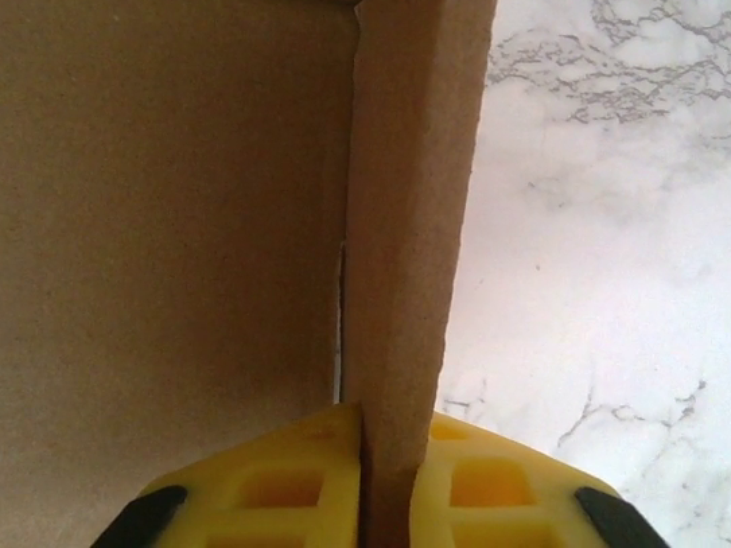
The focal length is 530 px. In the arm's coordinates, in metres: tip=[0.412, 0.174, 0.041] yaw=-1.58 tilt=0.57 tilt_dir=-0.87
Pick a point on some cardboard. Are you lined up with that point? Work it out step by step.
Cardboard: pixel (181, 116)
Going straight down, the gripper lands at: (331, 385)
Error right in the picture ≈ -0.030 m
Error up in the picture ≈ 0.057 m
Picture right, in the arm's axes = (cos(yaw), sin(yaw)) = (cos(-1.58), sin(-1.58)) = (-0.009, -1.000)
Picture up, in the arm's axes = (-sin(yaw), cos(yaw)) = (1.000, -0.009)
Move = error right · picture right + error up · picture up = -0.030 · (-0.009, -1.000) + 0.057 · (1.000, -0.009) = (0.057, 0.029) m
Target = tip + move = (0.412, 0.174) + (0.057, 0.029) = (0.469, 0.203) m
Distance to move = √(0.057² + 0.029²) = 0.064 m
Lined up (within 0.02 m)? 0.064 ≥ 0.02, so no
